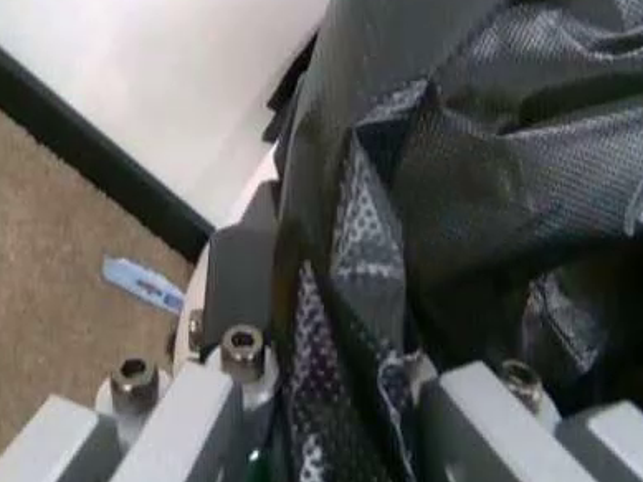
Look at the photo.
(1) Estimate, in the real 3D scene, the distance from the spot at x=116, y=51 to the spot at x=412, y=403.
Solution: That's roughly 414 mm.
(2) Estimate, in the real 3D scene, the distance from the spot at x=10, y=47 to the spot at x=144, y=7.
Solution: That's roughly 134 mm.
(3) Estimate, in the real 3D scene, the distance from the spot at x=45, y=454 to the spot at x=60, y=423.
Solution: That's roughly 5 mm.
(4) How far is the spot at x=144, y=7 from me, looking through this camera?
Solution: The camera is 406 mm from the spot at x=144, y=7.
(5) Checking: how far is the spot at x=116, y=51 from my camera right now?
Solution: I'd estimate 432 mm.
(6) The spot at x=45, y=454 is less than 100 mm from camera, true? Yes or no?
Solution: yes
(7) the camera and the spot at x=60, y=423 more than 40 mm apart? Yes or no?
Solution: yes
